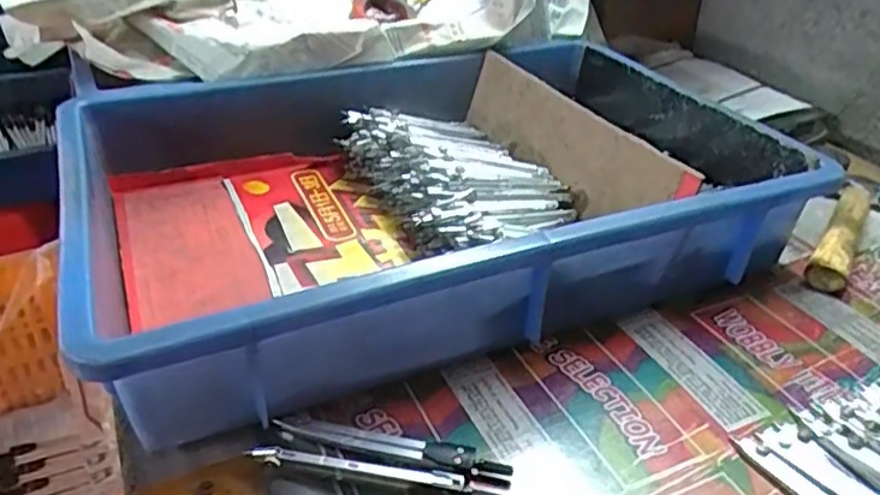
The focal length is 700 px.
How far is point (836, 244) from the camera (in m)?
0.481
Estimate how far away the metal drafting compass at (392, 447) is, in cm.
33.0
